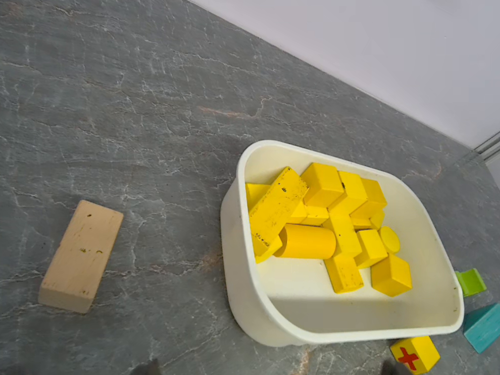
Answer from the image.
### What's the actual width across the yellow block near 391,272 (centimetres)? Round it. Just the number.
4

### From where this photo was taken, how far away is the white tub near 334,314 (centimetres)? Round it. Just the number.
33

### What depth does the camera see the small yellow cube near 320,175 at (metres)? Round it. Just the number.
0.33

